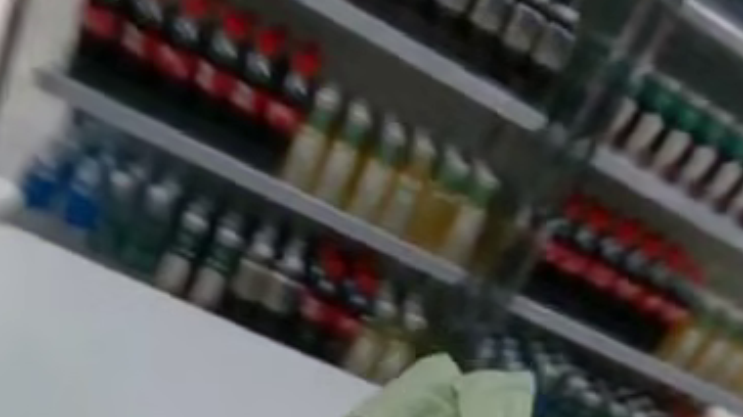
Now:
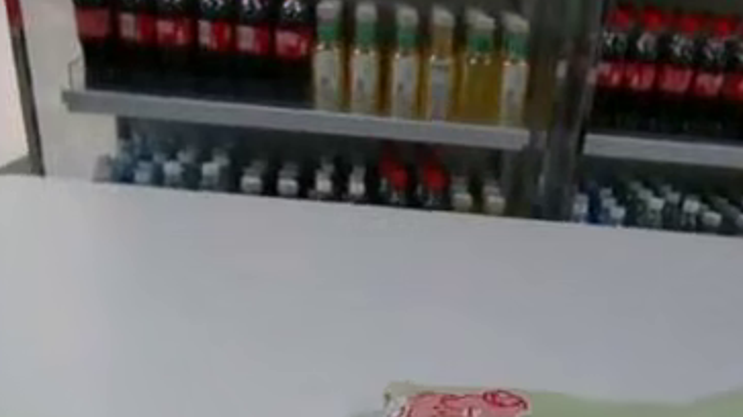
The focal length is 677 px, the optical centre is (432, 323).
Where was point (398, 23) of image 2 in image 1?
[384, 137]
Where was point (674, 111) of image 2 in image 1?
[590, 300]
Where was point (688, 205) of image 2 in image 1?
[575, 380]
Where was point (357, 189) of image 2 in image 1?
[293, 263]
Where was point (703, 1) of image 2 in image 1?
[640, 211]
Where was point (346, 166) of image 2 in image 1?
[288, 234]
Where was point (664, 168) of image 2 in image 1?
[565, 340]
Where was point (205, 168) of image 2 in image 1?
[155, 191]
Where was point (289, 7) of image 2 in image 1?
[292, 83]
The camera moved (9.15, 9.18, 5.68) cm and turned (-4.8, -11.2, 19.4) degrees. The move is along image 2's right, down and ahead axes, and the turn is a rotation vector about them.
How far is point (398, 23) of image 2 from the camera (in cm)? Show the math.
Same point in image 1: (384, 137)
Lens distortion: small
With the camera's turn undone = (384, 137) rotated by (4.8, 11.2, -19.4) degrees = (444, 81)
Parallax in y = 81 - 23 = 58 px
Pixels from centre = 81 - 323 = -242 px
Depth = (focal length * move down - pixels from centre * move ahead) / parallax = (677 * 9.18 - (-242) * 5.68) / 58 = (6214.86 - (-1374.56)) / 58 = 7589.42 / 58 = 130.9 cm
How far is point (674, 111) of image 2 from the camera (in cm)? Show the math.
Same point in image 1: (590, 300)
Lens distortion: small
With the camera's turn undone = (590, 300) rotated by (4.8, 11.2, -19.4) degrees = (710, 162)
Parallax in y = 162 - 111 = 51 px
Pixels from centre = 162 - 323 = -161 px
Depth = (focal length * move down - pixels from centre * move ahead) / parallax = (677 * 9.18 - (-161) * 5.68) / 51 = (6214.86 - (-914.48)) / 51 = 7129.34 / 51 = 139.8 cm
